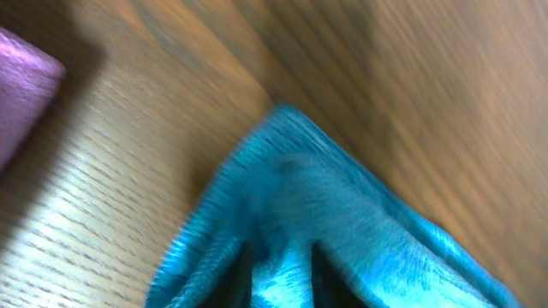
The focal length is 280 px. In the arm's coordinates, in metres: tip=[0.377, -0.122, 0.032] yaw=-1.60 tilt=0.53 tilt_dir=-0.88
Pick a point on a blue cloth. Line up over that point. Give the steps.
Blue cloth: at (292, 195)
Where the gripper would land: (237, 215)
Error right in the picture ≈ 0.029 m
Error up in the picture ≈ 0.007 m
Picture right, in the arm's axes = (cos(yaw), sin(yaw)) = (cos(-1.60), sin(-1.60)) = (-0.029, -1.000)
Picture up, in the arm's axes = (-sin(yaw), cos(yaw)) = (1.000, -0.029)
Move = error right * picture right + error up * picture up = 0.029 * (-0.029, -1.000) + 0.007 * (1.000, -0.029) = (0.006, -0.029) m
Goal = tip + move = (0.377, -0.122) + (0.006, -0.029) = (0.383, -0.151) m
Length of the move = sqrt(0.006^2 + (-0.029)^2) = 0.030 m
Already lined up (within 0.02 m)? 0.030 >= 0.02, so no
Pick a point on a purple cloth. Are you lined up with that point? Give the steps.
Purple cloth: at (31, 71)
Where the gripper would land: (237, 215)
Error right in the picture ≈ -0.069 m
Error up in the picture ≈ 0.058 m
Picture right, in the arm's axes = (cos(yaw), sin(yaw)) = (cos(-1.60), sin(-1.60)) = (-0.029, -1.000)
Picture up, in the arm's axes = (-sin(yaw), cos(yaw)) = (1.000, -0.029)
Move = error right * picture right + error up * picture up = -0.069 * (-0.029, -1.000) + 0.058 * (1.000, -0.029) = (0.060, 0.067) m
Goal = tip + move = (0.377, -0.122) + (0.060, 0.067) = (0.437, -0.055) m
Length of the move = sqrt(0.060^2 + 0.067^2) = 0.090 m
Lined up (within 0.02 m)? 0.090 >= 0.02, so no
